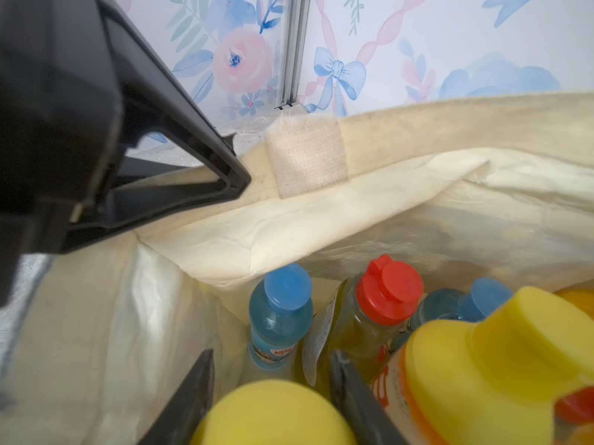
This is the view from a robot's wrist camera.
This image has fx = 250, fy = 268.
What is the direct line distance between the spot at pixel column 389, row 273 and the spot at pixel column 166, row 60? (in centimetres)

It's about 51.0 cm.

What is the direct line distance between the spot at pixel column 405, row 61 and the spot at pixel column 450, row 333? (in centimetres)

It's about 41.7 cm.

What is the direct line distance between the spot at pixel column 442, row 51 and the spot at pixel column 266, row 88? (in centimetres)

It's about 37.6 cm.

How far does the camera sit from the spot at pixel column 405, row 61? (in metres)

It's roughly 0.409 m from the lens.

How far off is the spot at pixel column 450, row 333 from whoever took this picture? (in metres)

0.121 m or so.

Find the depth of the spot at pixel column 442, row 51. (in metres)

Depth: 0.367 m.

